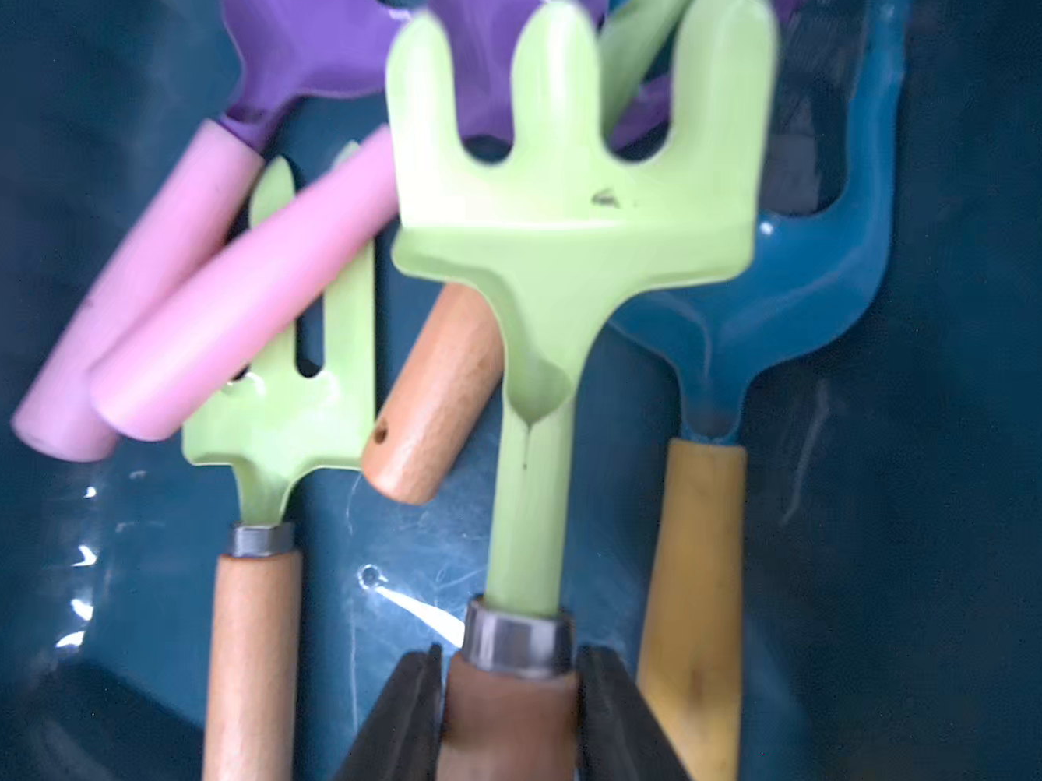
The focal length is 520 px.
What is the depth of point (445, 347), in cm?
13.3
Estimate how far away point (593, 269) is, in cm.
8.3
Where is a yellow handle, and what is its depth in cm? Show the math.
Pixel: (688, 679)
Opposite edges: (643, 633), (740, 637)
Apparent size = √((740 − 643)² + (637 − 633)²) = 97 px
Real size ≈ 2.0 cm
Depth = focal length × real size ÷ apparent size = 520 × 2.0 ÷ 97 = 10.7 cm
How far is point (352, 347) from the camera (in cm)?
14.9
